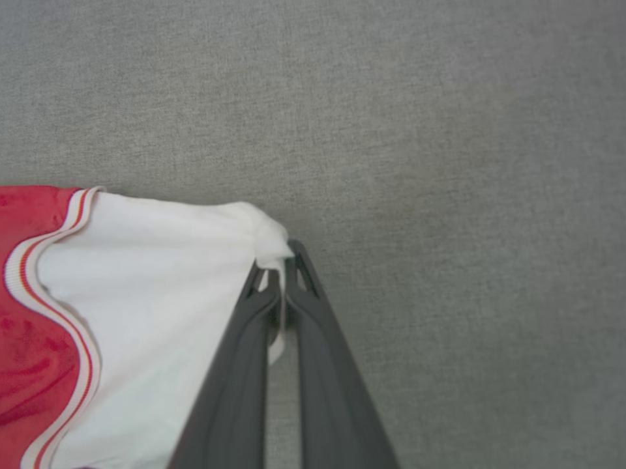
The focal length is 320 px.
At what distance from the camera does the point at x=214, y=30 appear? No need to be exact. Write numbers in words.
eighteen centimetres

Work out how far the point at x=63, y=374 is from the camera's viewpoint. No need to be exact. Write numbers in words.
fifteen centimetres

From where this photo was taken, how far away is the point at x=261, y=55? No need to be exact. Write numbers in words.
seventeen centimetres

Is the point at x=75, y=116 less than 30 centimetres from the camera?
yes

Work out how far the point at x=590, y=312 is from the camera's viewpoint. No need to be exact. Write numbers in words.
sixteen centimetres

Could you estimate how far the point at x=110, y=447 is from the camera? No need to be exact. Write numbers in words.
fourteen centimetres

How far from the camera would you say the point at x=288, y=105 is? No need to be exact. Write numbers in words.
seventeen centimetres

